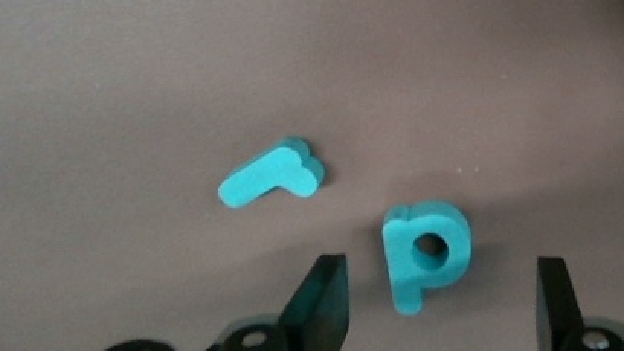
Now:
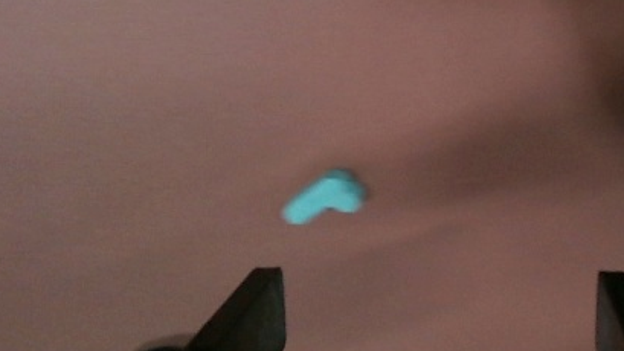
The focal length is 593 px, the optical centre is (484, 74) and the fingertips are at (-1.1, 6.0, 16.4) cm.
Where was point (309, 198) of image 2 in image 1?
[254, 173]
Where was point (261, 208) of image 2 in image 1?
[190, 186]
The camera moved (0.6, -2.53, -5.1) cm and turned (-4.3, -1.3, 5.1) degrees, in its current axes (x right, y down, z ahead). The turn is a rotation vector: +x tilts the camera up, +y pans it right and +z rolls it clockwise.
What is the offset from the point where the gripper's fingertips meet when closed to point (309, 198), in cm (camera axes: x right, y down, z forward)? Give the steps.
Match in image 1: (254, 173)
Lens distortion: small
Corrected for the turn = (254, 173) rotated by (4.3, 1.3, -5.1) degrees = (279, 146)
Shift in y = 146 - 198 = -52 px
Pixels from centre = 146 - 74 = 72 px
Depth = (focal length * move down - pixels from centre * move ahead) / shift = (593 * (-2.53) - 72 * (-5.1)) / (-52) = (-1500.29 - (-367.2)) / (-52) = -1133.09 / (-52) = 21.8 cm
Right of the camera = (x - centre x) * depth / focal length = (309 - 484) * 21.8 / 593 = -6.4 cm
Down from the camera = (y - centre y) * depth / focal length = (198 - 74) * 21.8 / 593 = 4.6 cm
From the fingertips = (right, down, depth) - fingertips = (-6.4, 4.6, 21.8) - (-1.1, 6.0, 16.4) = (-5.3, -1.4, 5.4) cm
Between the fingers? no
